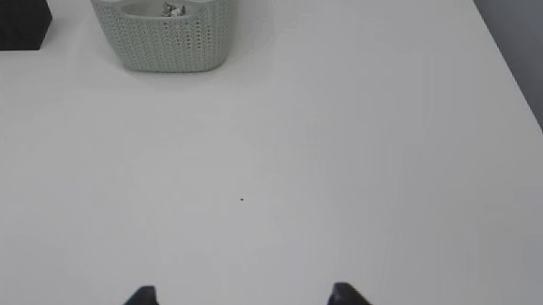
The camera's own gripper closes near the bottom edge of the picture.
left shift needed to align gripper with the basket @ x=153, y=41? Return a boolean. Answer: True
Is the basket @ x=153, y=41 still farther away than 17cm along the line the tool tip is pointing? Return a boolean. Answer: True
